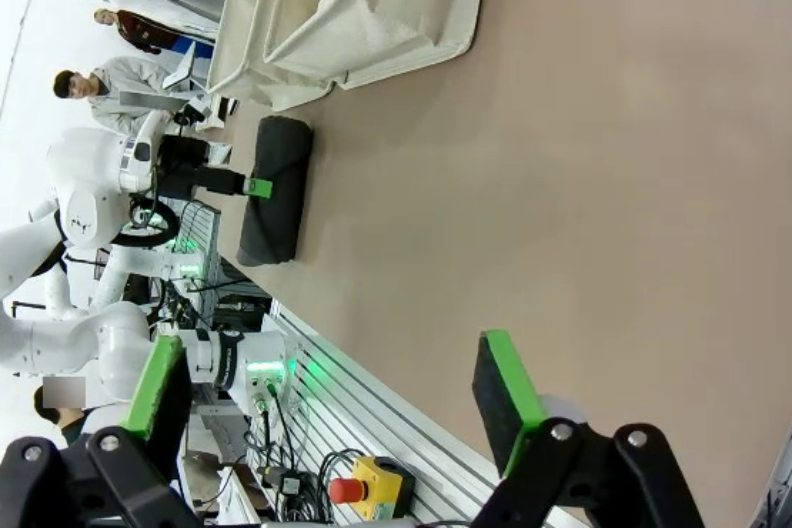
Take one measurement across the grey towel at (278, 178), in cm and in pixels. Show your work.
True size ≈ 21.0 cm
Edges: (264, 264), (288, 118)
Apparent size = √((288 − 264)² + (264 − 118)²) = 148 px
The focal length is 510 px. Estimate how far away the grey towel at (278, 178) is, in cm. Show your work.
Depth = focal length × true size ÷ apparent size = 510 × 21.0 ÷ 148 = 72.4 cm
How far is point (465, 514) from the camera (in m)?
0.537
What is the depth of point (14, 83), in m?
4.042
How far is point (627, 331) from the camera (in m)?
0.266
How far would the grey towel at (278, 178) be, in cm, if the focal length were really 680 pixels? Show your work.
Depth = focal length × true size ÷ apparent size = 680 × 21.0 ÷ 148 = 96.5 cm
